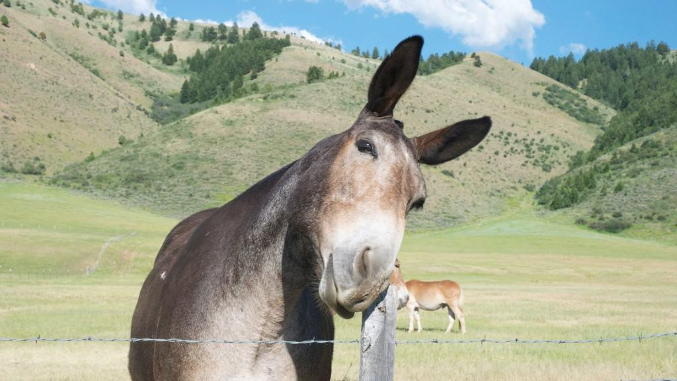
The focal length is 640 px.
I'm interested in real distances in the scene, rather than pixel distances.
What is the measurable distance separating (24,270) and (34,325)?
834 inches

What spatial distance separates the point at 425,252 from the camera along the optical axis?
54281mm

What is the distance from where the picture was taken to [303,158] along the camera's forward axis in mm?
3877

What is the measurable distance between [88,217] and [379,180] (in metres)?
62.9

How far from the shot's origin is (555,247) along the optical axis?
61.1 meters

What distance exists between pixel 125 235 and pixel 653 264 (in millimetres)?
40397

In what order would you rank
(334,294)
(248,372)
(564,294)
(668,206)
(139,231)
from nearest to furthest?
(334,294) < (248,372) < (564,294) < (139,231) < (668,206)

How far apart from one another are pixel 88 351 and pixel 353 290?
1173 centimetres

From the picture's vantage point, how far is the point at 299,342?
3.76 m

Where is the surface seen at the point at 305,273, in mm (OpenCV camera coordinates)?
(-189, 470, 3623)

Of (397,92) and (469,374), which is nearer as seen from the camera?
(397,92)

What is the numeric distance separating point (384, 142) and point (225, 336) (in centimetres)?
147

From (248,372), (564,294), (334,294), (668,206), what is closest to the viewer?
(334,294)

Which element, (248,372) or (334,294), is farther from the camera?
(248,372)

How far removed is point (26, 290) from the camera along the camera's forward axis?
25.1 metres

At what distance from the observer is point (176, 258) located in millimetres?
5008

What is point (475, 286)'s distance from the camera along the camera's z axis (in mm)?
33844

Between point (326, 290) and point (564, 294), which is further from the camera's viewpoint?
point (564, 294)

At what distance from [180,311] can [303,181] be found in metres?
1.23

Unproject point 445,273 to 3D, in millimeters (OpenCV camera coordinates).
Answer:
(7016, 5452, 42062)

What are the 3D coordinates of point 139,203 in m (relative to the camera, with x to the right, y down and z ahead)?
(-24.17, 1.57, 77.88)

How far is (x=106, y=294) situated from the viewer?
25172 mm

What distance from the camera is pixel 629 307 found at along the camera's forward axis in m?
23.2
